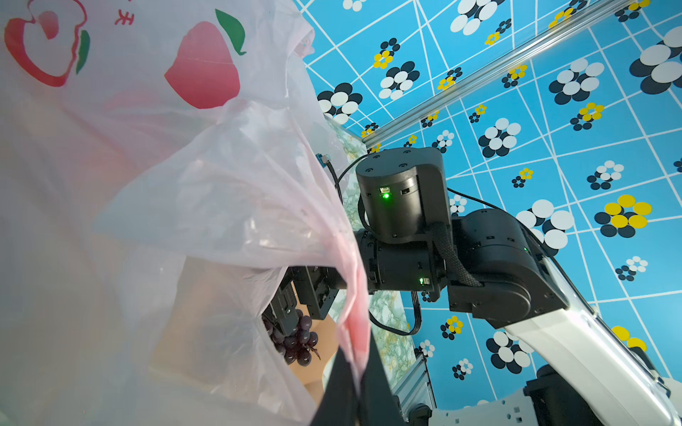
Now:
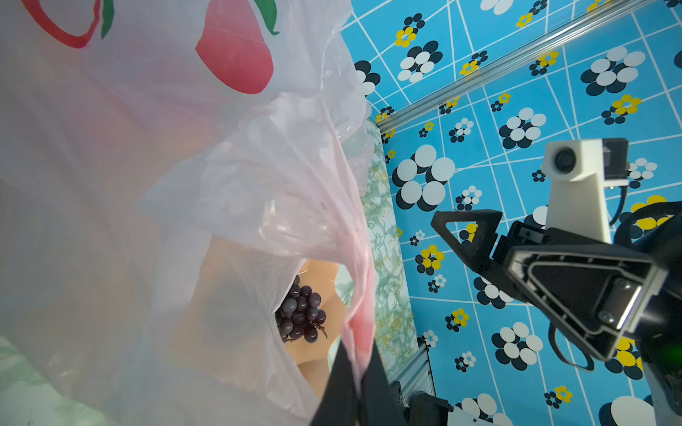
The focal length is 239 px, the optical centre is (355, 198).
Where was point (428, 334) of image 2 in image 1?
[425, 344]
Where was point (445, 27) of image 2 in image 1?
[419, 48]
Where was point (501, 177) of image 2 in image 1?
[483, 185]
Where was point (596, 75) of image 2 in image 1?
[562, 85]
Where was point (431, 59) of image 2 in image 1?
[409, 77]
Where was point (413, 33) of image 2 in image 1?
[390, 56]
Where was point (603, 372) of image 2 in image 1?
hidden
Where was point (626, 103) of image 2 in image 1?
[591, 110]
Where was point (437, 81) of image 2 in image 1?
[417, 97]
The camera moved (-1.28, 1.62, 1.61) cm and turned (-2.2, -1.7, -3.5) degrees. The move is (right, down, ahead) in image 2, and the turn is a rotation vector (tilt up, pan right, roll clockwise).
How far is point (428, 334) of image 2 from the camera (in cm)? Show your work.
Match in image 1: (425, 344)
Lens distortion: small, but non-square pixels can throw off triangulation
Estimated depth: about 75.3 cm
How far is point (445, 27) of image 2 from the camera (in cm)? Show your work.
Match in image 1: (419, 48)
Lens distortion: small, but non-square pixels can throw off triangulation
Estimated depth: about 58.9 cm
